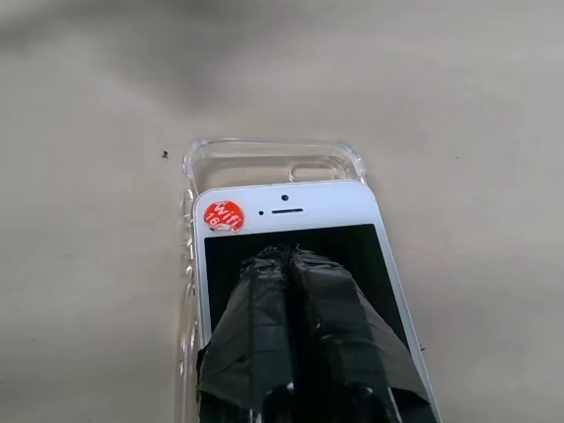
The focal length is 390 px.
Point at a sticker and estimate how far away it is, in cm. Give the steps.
Location: (223, 215)
Edge pixels: (203, 215), (244, 215)
Apparent span = 244 - 203 = 41 px
True span: about 1.2 cm
Depth = focal length * true span / apparent span = 390 * 1.2 / 41 = 11.4 cm
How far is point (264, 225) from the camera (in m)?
0.114
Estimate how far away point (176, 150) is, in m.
0.124
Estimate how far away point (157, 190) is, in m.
0.118
